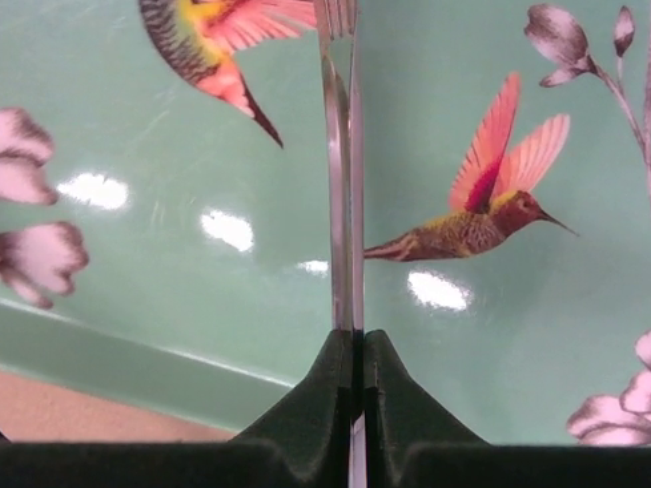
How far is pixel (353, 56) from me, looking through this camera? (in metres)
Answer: From where the picture was taken, pixel (353, 56) is about 0.152 metres away.
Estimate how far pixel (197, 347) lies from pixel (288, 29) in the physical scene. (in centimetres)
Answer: As the crow flies, pixel (288, 29) to pixel (197, 347) is 10.0 centimetres.
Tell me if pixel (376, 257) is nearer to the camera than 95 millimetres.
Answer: no
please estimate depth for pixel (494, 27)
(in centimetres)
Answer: The z-distance from the camera to pixel (494, 27) is 15.0 centimetres.
